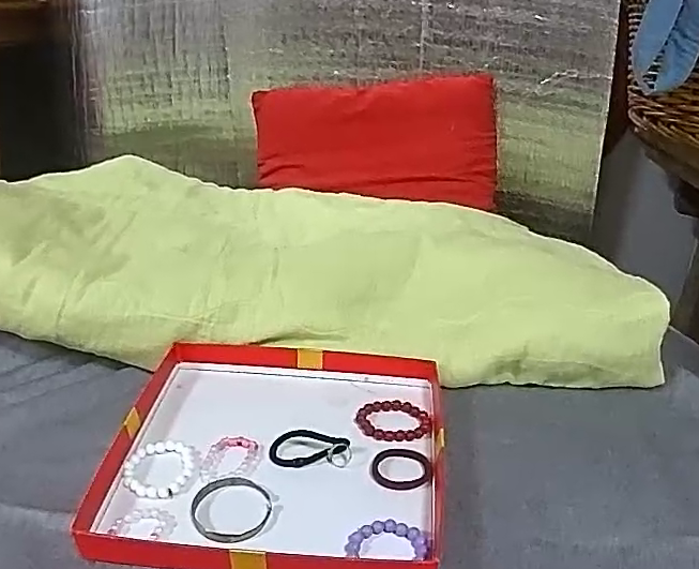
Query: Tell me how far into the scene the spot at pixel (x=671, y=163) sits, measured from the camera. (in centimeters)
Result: Depth: 99.8 cm.
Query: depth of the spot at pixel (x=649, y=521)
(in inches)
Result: Depth: 19.2 in.
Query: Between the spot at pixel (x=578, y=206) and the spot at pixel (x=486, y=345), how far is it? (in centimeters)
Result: My estimate is 63.1 cm.
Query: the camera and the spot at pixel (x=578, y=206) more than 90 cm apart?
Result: yes
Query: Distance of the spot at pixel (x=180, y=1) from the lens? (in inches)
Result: I'd estimate 43.4 in.
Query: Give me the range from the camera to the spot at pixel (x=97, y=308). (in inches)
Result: The camera is 25.0 in from the spot at pixel (x=97, y=308).
